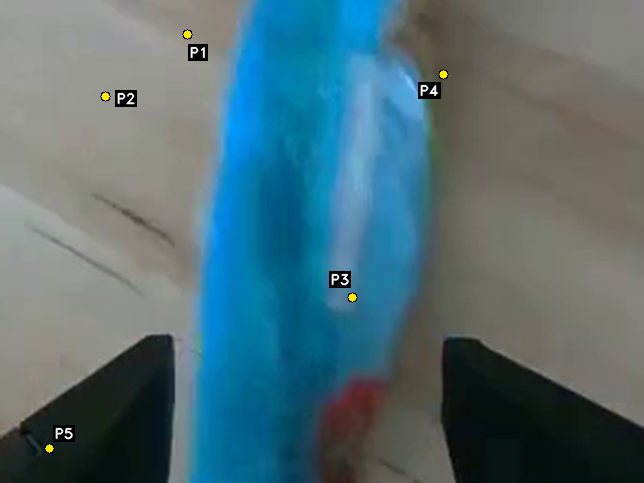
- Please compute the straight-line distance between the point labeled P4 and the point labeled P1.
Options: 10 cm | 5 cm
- 5 cm
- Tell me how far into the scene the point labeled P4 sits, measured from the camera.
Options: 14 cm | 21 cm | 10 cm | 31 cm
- 14 cm
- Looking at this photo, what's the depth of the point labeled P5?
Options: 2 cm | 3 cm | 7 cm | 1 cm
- 7 cm
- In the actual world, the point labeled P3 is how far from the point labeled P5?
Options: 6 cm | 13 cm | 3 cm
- 6 cm
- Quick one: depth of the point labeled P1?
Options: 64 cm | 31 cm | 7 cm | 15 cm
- 15 cm
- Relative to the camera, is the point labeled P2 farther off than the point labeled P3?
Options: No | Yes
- Yes
